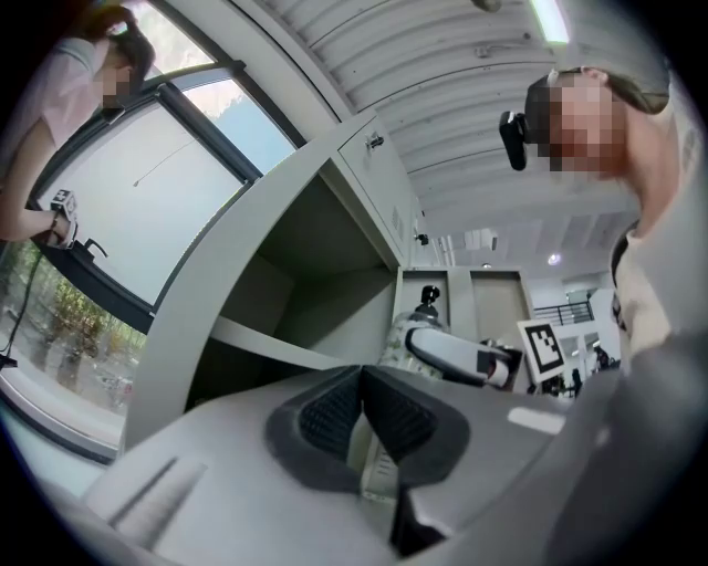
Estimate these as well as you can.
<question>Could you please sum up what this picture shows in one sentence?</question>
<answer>A fisheye view over a grey gripper shows a pale cabinet beside a window, with one person on the left and another wearing a head-mounted device on the right.</answer>
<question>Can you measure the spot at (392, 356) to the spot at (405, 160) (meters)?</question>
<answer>Approximately 1.690 m.</answer>
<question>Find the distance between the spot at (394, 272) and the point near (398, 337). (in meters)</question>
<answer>Around 0.221 m.</answer>
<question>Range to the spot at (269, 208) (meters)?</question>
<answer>Roughly 0.111 m from the viewpoint.</answer>
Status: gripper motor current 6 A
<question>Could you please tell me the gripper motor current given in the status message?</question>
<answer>The gripper motor current is 6 A.</answer>
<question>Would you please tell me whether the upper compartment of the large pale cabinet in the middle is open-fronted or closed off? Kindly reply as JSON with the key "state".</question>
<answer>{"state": "open-fronted"}</answer>
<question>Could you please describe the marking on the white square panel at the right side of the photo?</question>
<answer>It has a black-and-white pattern of square blocks, like a fiducial marker.</answer>
